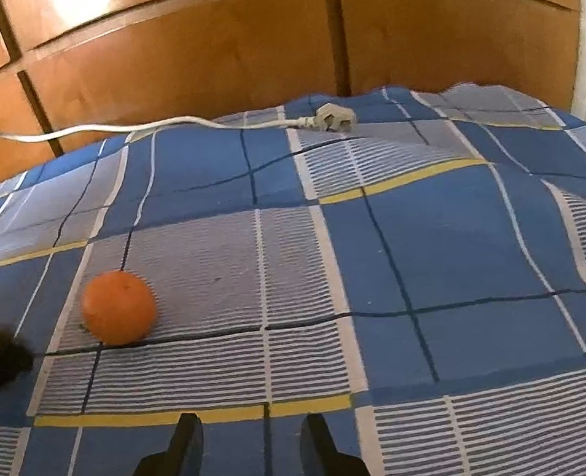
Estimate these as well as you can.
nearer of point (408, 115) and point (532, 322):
Point (532, 322).
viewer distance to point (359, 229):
10 in.
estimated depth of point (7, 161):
17 in.
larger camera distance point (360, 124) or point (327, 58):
Point (327, 58).
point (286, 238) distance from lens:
10 in.
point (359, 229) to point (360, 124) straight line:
7 in.
